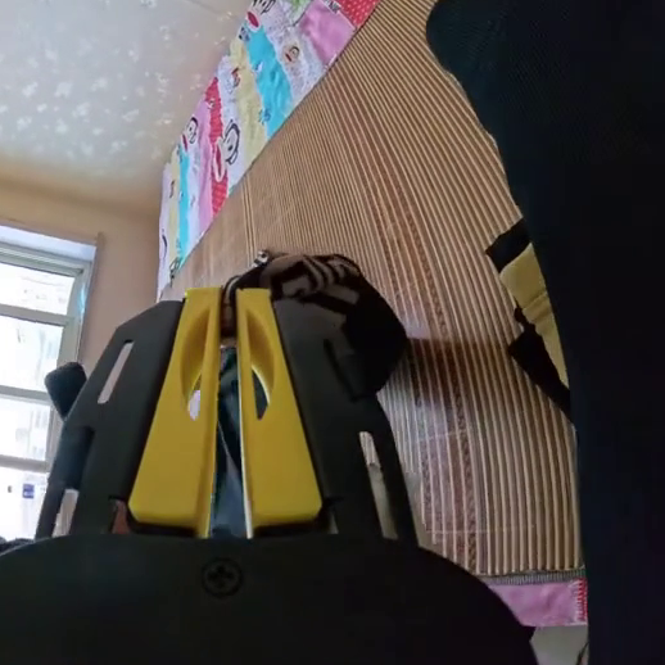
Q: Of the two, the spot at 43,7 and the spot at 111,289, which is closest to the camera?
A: The spot at 43,7.
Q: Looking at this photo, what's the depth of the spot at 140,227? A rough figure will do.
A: 1.8 meters.
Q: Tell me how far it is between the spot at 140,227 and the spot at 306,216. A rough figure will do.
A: 1.7 meters.
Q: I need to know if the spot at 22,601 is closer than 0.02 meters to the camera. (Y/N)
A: N.
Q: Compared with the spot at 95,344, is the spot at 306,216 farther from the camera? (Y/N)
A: N.
